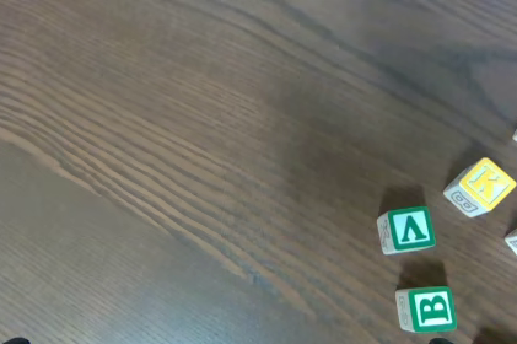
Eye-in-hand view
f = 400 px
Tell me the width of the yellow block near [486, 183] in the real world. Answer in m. 0.031
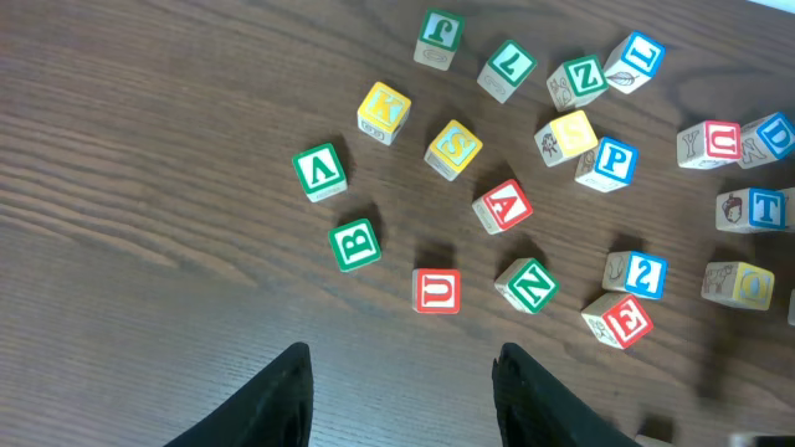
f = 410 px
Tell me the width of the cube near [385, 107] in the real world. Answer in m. 0.033
